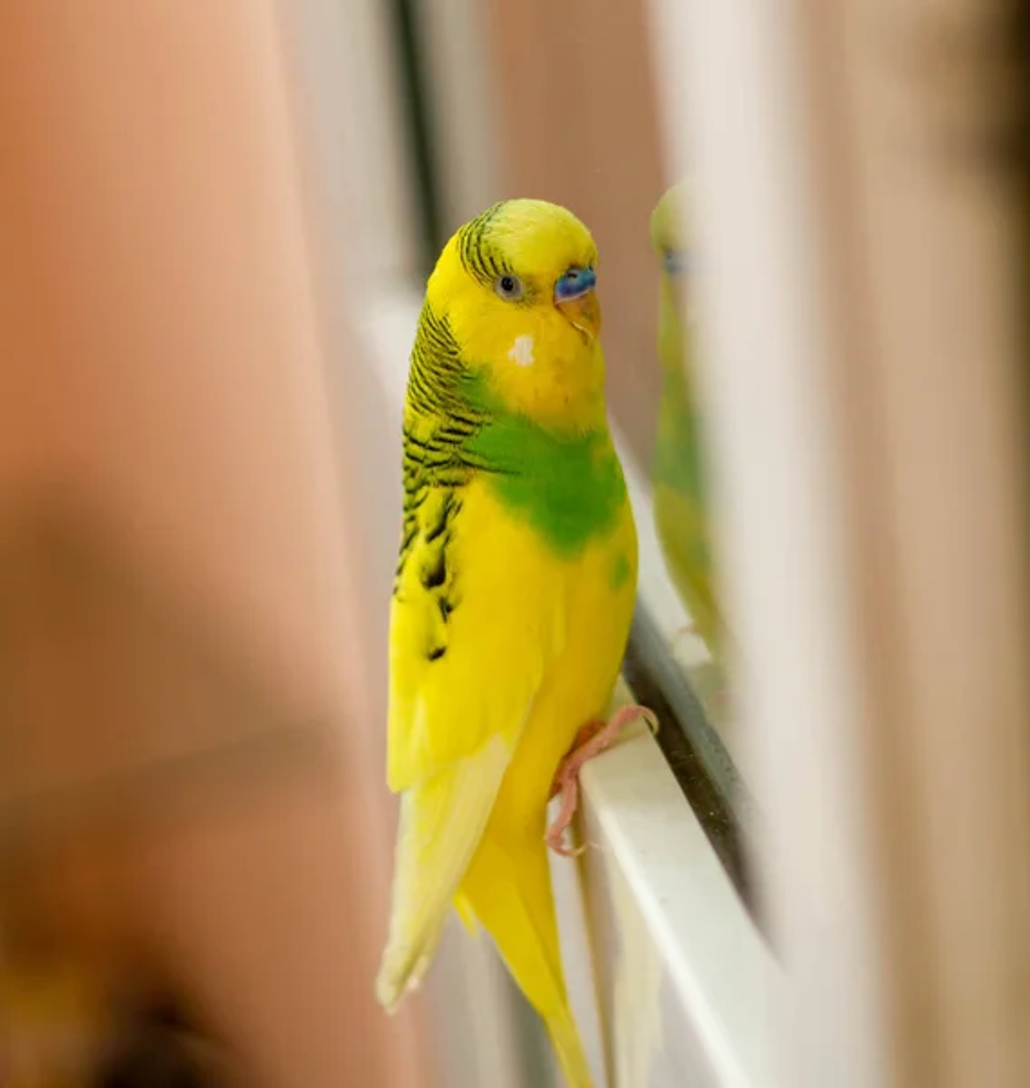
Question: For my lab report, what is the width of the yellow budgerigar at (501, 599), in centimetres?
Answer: Approximately 4.5cm.

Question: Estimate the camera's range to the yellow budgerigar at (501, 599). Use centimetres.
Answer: Approximately 40.8cm.

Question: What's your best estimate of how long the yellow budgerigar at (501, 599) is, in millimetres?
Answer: Approximately 170mm.

